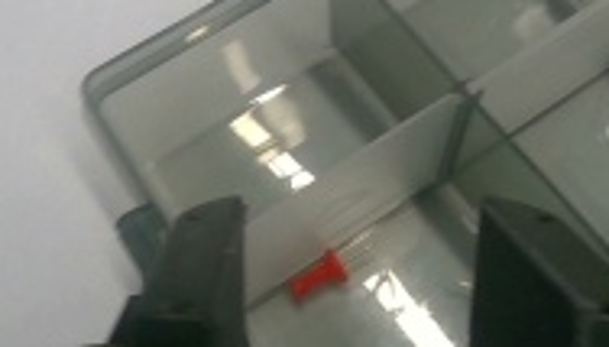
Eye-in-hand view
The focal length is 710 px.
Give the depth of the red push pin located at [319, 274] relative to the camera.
around 0.162 m
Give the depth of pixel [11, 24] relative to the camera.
around 0.206 m
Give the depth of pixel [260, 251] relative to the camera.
around 0.141 m
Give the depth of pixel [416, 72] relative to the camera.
around 0.156 m
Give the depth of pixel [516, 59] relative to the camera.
around 0.144 m
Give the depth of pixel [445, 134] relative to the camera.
around 0.151 m
